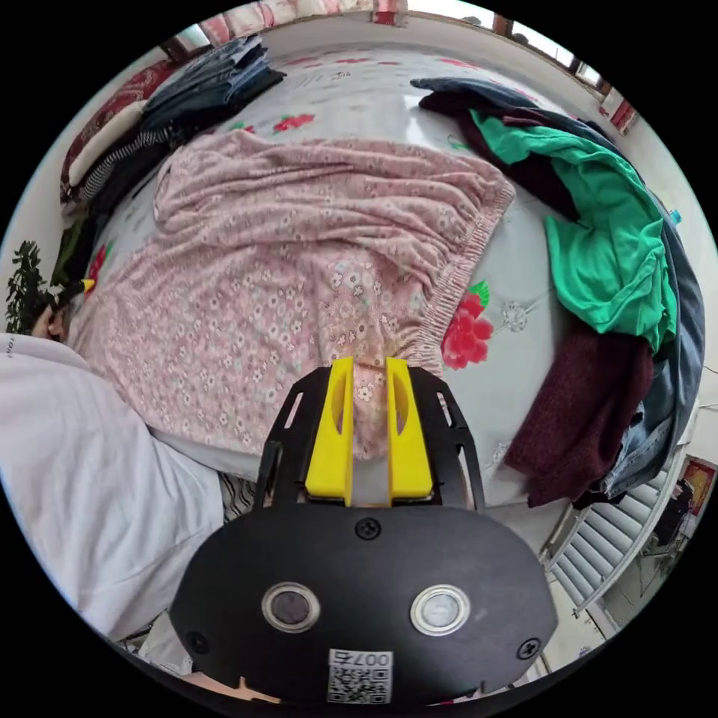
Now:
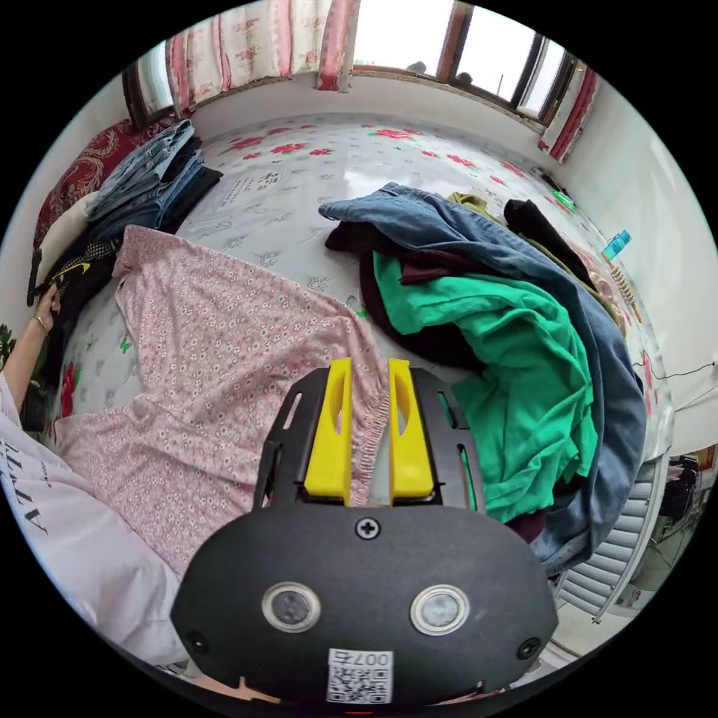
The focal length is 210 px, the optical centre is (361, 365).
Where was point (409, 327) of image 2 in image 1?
[515, 154]
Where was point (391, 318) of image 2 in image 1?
[495, 150]
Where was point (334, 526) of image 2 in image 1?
on the gripper
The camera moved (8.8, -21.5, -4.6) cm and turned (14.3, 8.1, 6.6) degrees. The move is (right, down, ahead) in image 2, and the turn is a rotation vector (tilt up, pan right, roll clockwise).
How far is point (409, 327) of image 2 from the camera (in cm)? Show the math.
In image 1: (515, 154)
Lens distortion: too large to triangulate
Depth by eye: about 29.7 cm
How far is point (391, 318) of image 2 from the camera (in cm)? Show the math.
In image 1: (495, 150)
Lens distortion: too large to triangulate
Depth by eye: about 32.0 cm
